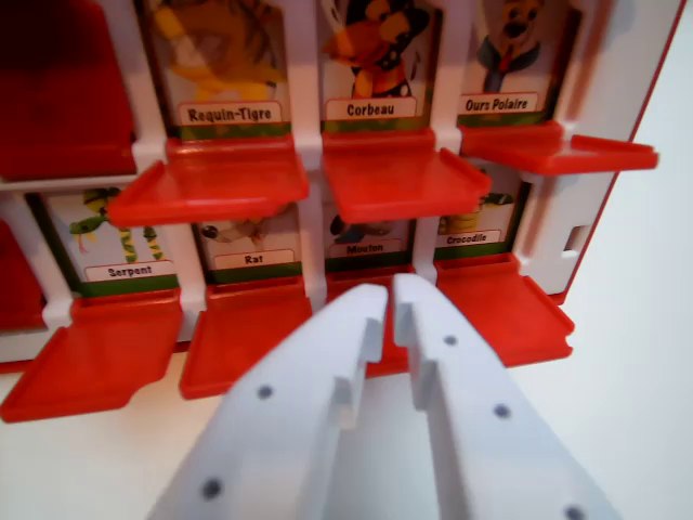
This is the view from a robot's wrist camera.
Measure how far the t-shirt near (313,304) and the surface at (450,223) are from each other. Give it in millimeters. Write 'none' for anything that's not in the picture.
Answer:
none
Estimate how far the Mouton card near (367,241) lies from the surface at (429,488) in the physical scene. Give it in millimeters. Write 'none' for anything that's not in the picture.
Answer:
76 mm.
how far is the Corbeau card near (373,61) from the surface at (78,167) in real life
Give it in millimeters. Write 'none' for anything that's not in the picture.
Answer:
63 mm.
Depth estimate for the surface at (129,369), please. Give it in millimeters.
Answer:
77 mm.
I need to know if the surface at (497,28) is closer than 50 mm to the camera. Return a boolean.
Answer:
False
